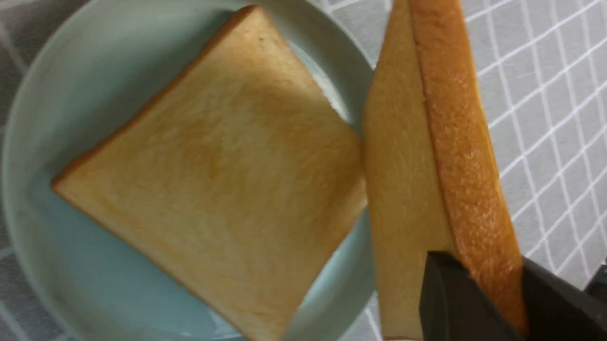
Estimate the distance from the camera to point (346,205). A rough figure will do.

22 cm

Is the separation between point (8,154) and the camera under 30 cm?

yes

Depth reading at point (490,49)? A rough figure will do.

36 cm

Estimate the camera's range to point (72,259). A rough figure will do.

17 cm

Say the depth of point (99,258). A rough figure will do.

18 cm

